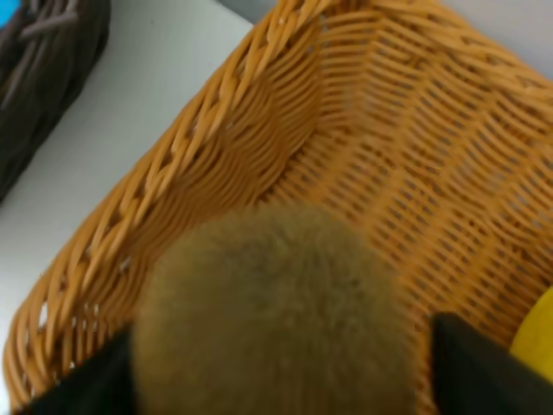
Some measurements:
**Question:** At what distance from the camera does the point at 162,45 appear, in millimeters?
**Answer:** 283 millimeters.

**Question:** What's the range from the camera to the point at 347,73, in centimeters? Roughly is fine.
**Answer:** Roughly 25 centimeters.

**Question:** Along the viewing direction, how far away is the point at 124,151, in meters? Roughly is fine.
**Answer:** I'd say 0.27 meters.

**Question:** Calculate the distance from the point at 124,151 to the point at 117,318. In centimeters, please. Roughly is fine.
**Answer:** It's about 10 centimeters.

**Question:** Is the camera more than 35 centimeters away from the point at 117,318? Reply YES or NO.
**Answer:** NO

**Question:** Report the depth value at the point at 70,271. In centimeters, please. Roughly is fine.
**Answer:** Approximately 18 centimeters.

